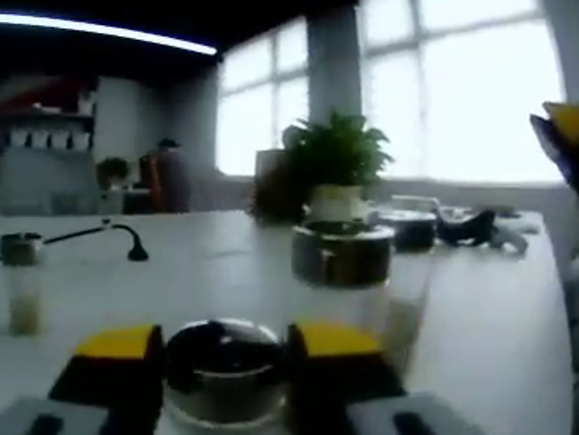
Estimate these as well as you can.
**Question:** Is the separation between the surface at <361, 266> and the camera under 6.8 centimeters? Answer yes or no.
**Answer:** No.

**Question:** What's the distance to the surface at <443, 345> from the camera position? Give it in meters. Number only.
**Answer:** 0.279

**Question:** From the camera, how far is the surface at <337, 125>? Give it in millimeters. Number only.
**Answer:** 1056

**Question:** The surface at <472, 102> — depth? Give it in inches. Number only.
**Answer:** 84.7

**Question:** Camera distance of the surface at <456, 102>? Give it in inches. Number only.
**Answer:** 88.6

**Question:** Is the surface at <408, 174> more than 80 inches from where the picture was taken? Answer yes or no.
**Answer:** Yes.

